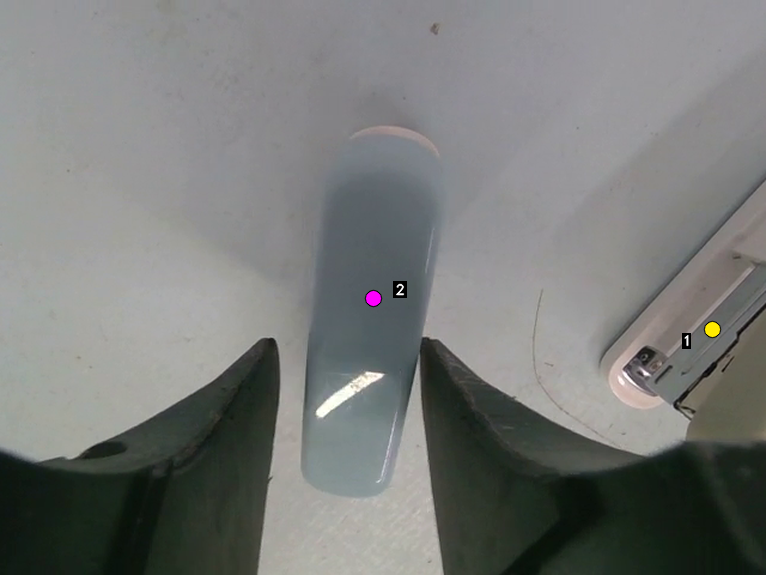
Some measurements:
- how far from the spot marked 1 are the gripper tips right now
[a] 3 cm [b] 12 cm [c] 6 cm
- b
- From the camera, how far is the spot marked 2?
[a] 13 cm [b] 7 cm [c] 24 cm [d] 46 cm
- a
